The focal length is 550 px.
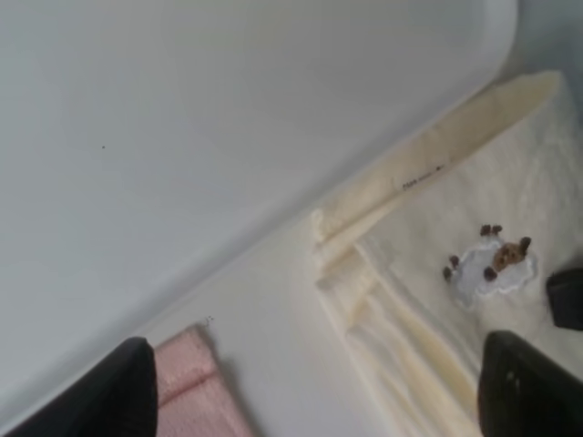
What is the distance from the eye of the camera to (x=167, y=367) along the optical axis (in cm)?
23.1

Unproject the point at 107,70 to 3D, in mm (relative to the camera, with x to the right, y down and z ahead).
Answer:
(-66, -52, 200)

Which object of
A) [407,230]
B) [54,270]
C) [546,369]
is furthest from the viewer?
[407,230]

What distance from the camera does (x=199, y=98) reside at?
212mm

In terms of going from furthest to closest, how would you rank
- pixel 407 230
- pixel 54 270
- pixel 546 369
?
pixel 407 230, pixel 54 270, pixel 546 369

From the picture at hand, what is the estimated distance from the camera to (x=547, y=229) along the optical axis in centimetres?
27.5

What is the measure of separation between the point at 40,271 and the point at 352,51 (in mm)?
148

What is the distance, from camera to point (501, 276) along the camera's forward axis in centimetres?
27.3

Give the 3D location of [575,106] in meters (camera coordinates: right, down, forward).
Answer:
(0.139, -0.053, 0.273)

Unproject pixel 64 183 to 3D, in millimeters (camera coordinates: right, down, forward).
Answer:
(-82, -12, 201)

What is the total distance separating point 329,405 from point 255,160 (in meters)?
0.12

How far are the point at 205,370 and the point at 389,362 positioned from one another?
0.09 m

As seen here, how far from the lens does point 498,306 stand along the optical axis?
0.28m

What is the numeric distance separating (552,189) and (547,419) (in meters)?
0.21

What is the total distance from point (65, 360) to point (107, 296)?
0.090 ft

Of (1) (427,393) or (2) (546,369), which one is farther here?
(1) (427,393)

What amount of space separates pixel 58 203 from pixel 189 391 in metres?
0.09

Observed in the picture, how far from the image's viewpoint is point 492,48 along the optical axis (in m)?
0.25

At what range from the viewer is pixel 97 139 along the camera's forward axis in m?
0.20

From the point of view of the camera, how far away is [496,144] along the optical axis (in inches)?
10.18

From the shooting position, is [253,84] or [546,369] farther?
[253,84]

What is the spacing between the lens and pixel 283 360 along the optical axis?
0.25 meters
